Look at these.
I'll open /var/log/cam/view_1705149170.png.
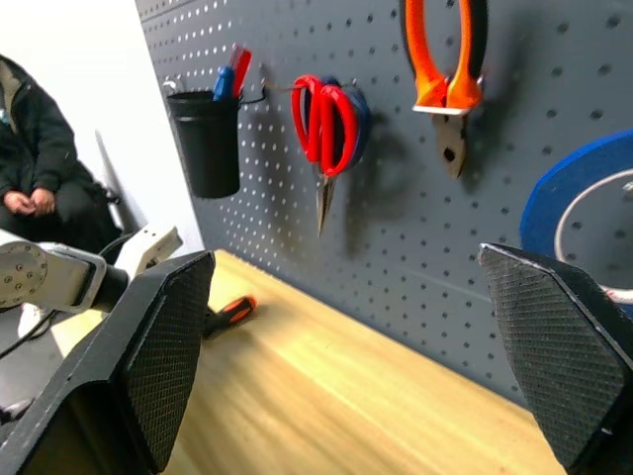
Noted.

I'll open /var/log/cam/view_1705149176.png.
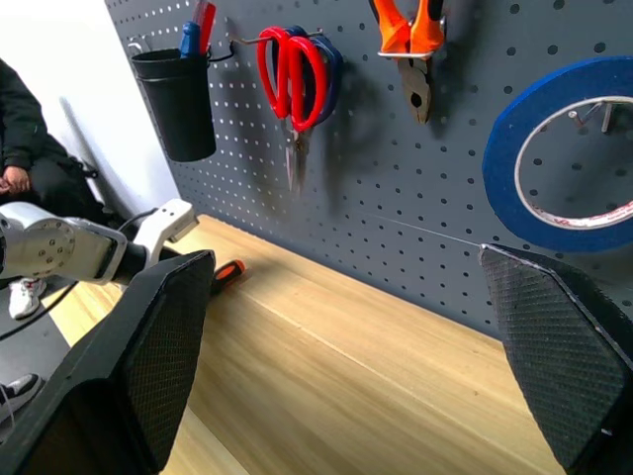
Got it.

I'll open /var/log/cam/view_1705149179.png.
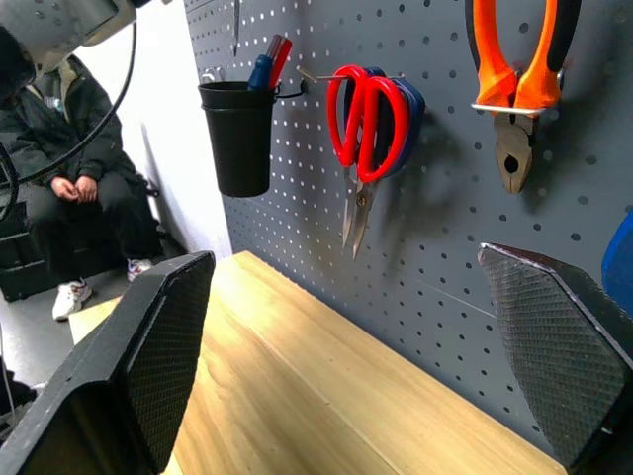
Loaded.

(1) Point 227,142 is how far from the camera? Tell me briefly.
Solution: Maybe 42.0cm.
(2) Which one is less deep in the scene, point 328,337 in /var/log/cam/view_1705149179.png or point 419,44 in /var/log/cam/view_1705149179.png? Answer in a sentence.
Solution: That would be point 419,44 in /var/log/cam/view_1705149179.png.
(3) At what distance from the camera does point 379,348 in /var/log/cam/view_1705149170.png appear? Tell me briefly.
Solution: Roughly 45.5cm from the viewpoint.
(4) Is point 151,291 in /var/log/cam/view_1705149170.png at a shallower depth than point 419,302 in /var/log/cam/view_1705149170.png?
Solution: Yep.
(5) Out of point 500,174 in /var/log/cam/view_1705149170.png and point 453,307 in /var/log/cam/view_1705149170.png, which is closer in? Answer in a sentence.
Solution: Point 500,174 in /var/log/cam/view_1705149170.png is in front.
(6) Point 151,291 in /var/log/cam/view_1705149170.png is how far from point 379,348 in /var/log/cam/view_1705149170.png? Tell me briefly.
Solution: Somewhere around 41.6cm.
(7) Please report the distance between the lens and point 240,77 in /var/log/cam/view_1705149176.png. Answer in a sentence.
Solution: Its depth is about 47.6cm.
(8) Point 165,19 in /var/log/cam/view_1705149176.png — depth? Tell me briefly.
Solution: Maybe 52.4cm.
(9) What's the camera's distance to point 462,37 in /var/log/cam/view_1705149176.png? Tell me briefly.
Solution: Maybe 27.3cm.
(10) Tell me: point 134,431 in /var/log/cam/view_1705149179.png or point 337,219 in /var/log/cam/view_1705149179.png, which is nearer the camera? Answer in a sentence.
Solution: Point 134,431 in /var/log/cam/view_1705149179.png is the nearer one.
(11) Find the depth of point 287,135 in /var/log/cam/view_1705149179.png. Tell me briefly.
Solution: Approximately 49.4cm.
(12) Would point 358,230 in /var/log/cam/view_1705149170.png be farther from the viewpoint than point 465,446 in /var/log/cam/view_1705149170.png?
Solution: Yep.
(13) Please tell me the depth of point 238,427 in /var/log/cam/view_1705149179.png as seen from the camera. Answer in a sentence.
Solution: It's 37.8cm away.
